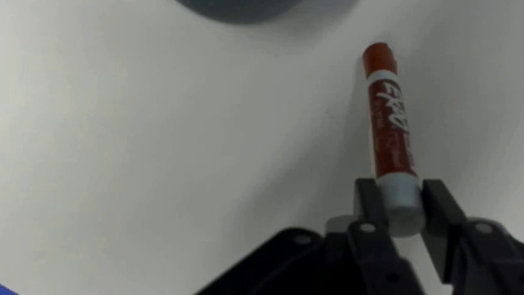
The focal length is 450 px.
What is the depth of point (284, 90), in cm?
24.8
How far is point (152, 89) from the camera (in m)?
0.218
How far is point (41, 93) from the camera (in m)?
0.197
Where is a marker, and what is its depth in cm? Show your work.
Position in the image: (393, 169)
Endpoints: (371, 143), (409, 136)
Size in pixels = sqrt((409 - 371)^2 + (143 - 136)^2) = 39 px
Actual size: about 1.5 cm
Depth = focal length * actual size / size in pixels = 450 * 1.5 / 39 = 17.3 cm
